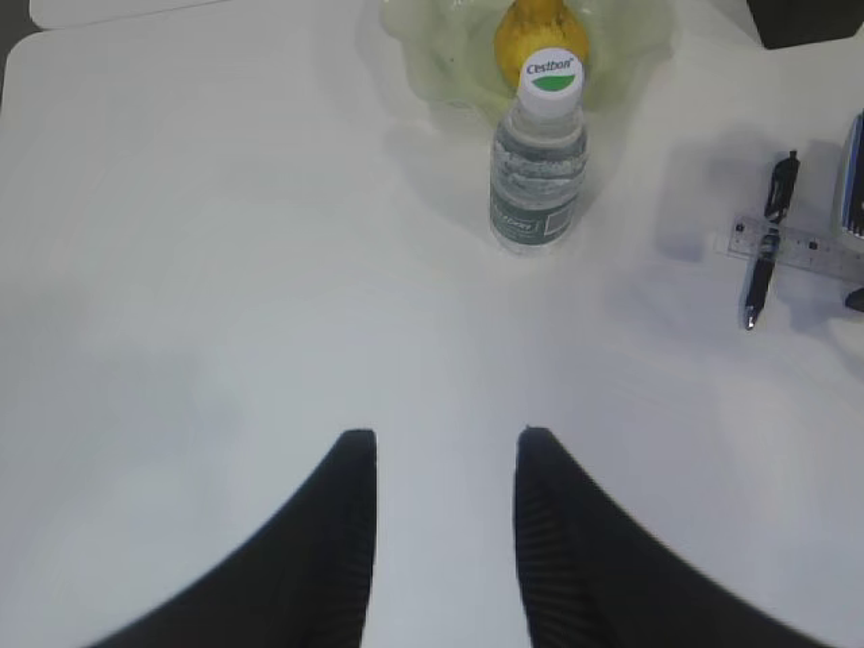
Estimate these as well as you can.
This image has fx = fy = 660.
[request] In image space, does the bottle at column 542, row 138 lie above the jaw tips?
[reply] yes
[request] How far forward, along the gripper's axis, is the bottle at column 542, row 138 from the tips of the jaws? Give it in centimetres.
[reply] 26.8cm
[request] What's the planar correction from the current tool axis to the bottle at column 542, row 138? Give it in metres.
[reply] 0.056m to the right, then 0.027m up
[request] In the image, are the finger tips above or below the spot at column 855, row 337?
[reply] below
